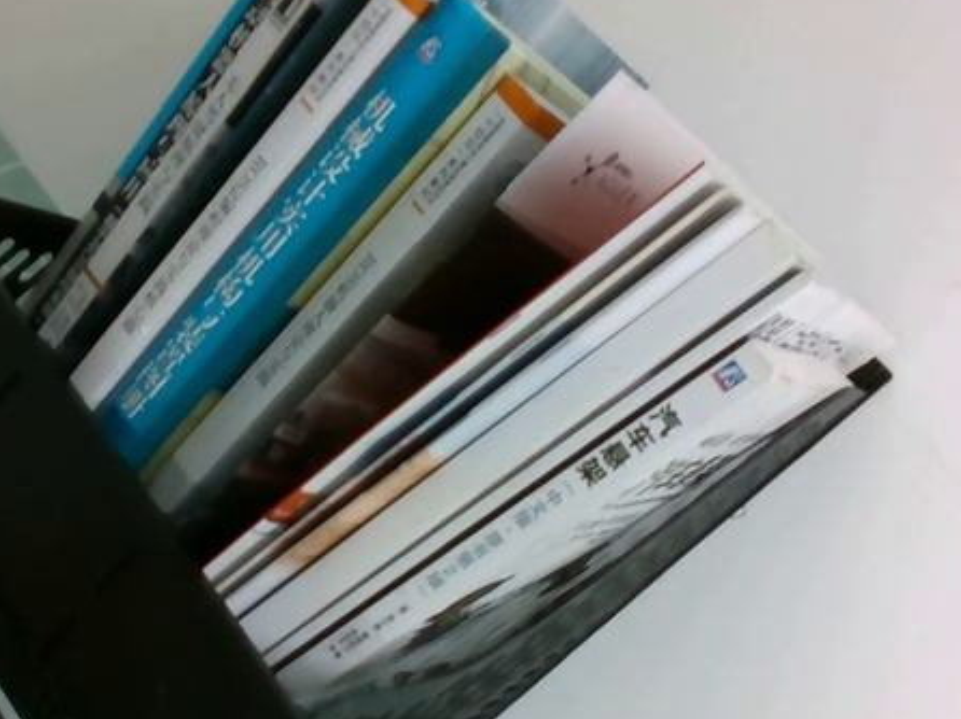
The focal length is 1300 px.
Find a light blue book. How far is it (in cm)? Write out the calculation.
Position in the image: (238, 313)
Edges: (269, 206), (327, 254)
Span in the image = √((327 - 269)² + (254 - 206)²) = 75 px
True span ≈ 2.6 cm
Depth = focal length × true span / span in the image = 1300 × 2.6 / 75 = 45.1 cm
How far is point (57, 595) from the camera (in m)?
0.48
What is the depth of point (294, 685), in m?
0.46
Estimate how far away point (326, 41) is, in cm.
43.6
